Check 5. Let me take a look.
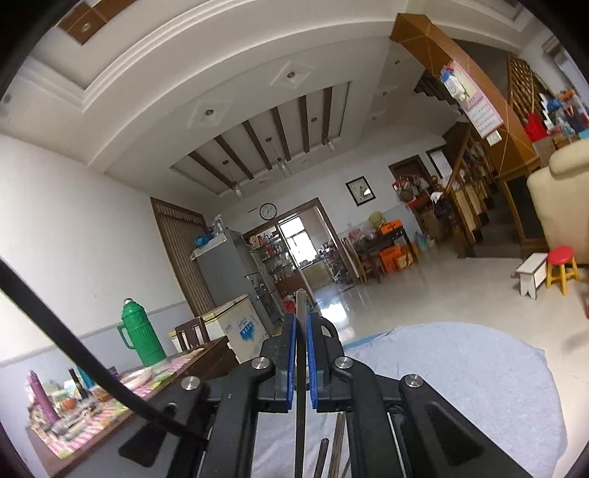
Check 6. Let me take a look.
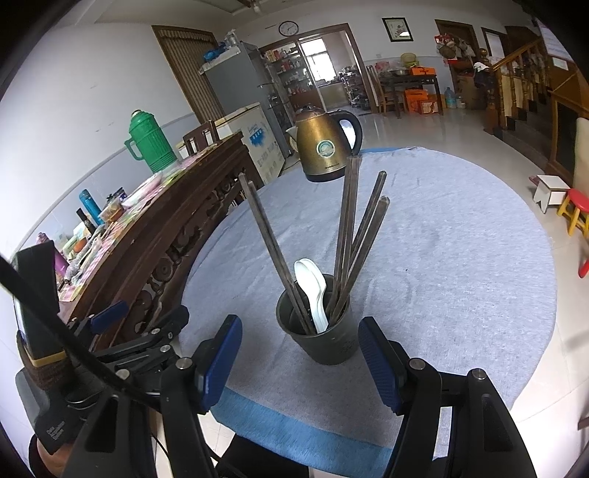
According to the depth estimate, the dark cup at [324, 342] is 0.22 metres from the camera.
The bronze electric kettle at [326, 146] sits 0.58 metres from the camera.
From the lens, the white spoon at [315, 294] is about 0.25 metres away.
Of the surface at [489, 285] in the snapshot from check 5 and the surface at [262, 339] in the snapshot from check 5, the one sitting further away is the surface at [262, 339] in the snapshot from check 5.
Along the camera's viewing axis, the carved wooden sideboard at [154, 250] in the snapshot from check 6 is 0.47 metres out.
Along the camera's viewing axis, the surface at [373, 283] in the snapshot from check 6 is 0.34 metres out.
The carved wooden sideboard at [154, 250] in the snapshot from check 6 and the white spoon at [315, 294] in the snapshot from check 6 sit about 0.44 metres from each other.
